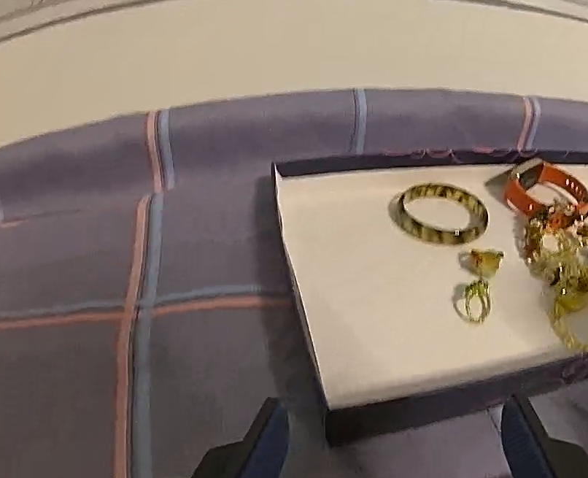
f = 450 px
pixel (105,281) camera distance: 25.5 cm.
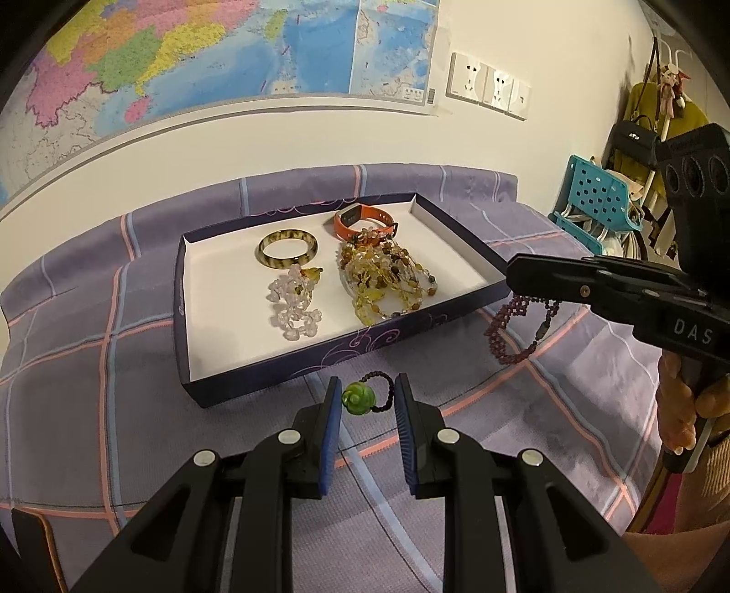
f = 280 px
pixel (336,487) camera distance: 13.7 cm.
